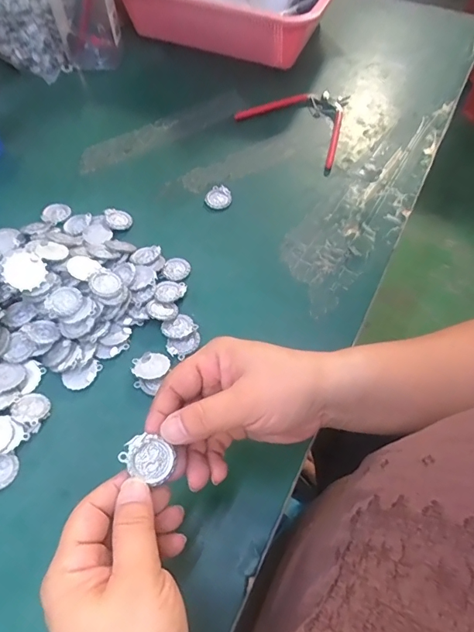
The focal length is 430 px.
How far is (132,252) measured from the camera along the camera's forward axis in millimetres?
424

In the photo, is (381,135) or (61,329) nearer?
(61,329)

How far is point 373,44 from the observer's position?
65.1 cm

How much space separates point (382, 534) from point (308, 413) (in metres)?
0.07

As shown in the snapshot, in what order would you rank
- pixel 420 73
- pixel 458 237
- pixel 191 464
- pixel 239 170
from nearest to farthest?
pixel 191 464, pixel 239 170, pixel 420 73, pixel 458 237

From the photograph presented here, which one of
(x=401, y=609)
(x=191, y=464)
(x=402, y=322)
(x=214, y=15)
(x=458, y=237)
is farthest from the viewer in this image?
(x=458, y=237)

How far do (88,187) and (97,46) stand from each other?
0.26 metres

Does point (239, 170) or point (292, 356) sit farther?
point (239, 170)

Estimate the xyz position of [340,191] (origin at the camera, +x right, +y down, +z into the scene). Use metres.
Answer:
(0.114, -0.137, 0.478)

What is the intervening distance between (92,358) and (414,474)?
10.27 inches

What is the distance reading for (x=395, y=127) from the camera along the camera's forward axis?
1.742 ft

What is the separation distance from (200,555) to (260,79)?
577mm

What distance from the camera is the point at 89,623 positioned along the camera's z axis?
0.636 feet

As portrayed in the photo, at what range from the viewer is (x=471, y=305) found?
1.22 m

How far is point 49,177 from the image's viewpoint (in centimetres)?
48.9

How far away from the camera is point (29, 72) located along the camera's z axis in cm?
57.8

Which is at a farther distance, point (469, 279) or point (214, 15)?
point (469, 279)

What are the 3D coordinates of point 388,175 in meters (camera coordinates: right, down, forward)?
(0.173, -0.160, 0.495)

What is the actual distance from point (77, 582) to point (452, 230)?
1623mm

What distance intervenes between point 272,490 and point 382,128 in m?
0.44

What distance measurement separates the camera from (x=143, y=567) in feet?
0.68

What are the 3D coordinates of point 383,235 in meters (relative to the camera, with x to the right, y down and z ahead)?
(0.151, -0.083, 0.447)

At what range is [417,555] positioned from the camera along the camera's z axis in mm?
190
